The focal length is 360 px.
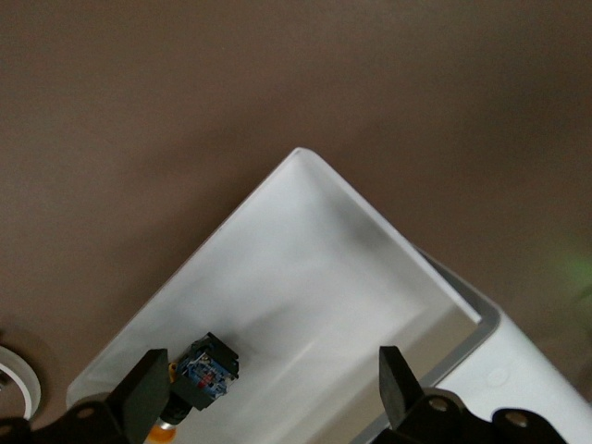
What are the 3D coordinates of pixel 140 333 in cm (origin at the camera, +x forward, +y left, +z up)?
(26.6, 11.8, -8.2)

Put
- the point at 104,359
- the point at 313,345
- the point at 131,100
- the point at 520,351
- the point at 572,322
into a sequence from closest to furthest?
the point at 520,351 → the point at 104,359 → the point at 313,345 → the point at 131,100 → the point at 572,322

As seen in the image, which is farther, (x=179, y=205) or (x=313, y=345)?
(x=179, y=205)

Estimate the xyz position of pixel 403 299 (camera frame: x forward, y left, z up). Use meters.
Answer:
(0.288, -0.085, -0.061)

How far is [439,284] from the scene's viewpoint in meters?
0.254

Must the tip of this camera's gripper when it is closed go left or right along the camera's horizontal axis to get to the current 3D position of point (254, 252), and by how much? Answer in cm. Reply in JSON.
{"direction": "left", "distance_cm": 2.2}

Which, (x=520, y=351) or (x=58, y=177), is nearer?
(x=520, y=351)

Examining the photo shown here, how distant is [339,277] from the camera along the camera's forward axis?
29.3 centimetres

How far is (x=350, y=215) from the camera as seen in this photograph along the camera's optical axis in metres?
0.268

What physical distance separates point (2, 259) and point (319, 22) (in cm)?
50.3

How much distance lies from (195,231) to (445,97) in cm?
37.4

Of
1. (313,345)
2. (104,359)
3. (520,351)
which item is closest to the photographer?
(520,351)

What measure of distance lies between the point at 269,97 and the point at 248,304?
0.883 feet

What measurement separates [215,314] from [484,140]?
42.3 centimetres

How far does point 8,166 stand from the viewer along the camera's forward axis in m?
0.432

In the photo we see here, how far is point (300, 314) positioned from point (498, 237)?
1.256ft

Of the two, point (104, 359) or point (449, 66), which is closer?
point (104, 359)

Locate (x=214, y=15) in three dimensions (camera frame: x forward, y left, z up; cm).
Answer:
(40.9, 9.7, 24.0)

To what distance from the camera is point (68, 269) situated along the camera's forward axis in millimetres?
474

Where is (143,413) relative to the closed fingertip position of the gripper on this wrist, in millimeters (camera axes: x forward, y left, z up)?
(-39, 43, -7)

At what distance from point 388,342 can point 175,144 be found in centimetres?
33.7

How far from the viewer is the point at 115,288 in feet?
1.602

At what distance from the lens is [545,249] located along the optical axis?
0.550 metres

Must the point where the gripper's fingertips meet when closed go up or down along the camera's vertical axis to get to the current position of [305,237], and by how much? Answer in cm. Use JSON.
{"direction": "up", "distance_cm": 4.9}

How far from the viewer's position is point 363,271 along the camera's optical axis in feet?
0.946

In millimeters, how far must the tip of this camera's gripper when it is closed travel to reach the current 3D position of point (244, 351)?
151

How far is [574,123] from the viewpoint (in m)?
0.494
